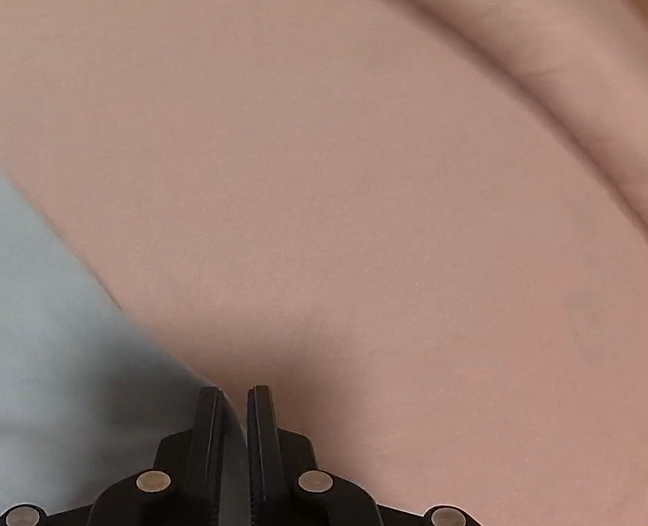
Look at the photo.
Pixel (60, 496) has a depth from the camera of 4.4 inches.
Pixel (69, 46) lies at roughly 7.5 inches from the camera.
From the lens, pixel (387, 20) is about 11.3 inches away.
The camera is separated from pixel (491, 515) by 6.8 inches.
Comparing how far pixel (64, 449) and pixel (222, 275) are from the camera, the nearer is pixel (64, 449).
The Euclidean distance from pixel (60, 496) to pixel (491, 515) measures 7.4 inches.
